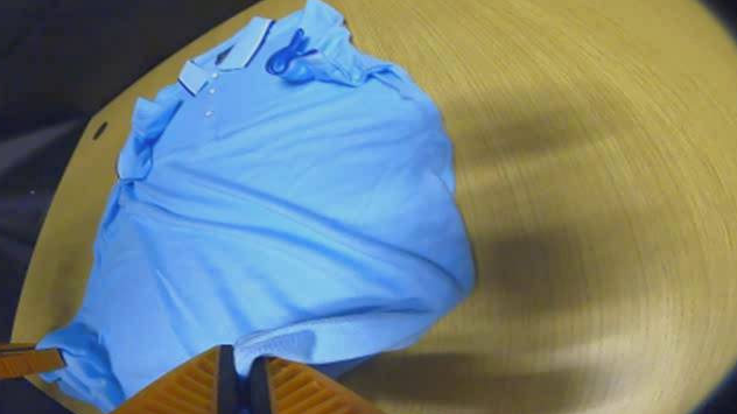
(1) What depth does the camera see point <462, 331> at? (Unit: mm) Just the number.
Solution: 185
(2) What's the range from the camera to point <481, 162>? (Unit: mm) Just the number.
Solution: 230
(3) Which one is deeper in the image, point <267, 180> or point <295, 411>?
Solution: point <267, 180>
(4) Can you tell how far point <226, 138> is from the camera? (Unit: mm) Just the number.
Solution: 362
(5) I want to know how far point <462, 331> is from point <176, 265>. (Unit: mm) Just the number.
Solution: 244
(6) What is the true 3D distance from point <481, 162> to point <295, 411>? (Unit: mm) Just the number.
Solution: 191
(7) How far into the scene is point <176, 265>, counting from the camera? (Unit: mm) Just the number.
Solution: 291
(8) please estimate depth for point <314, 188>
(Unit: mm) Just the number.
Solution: 280
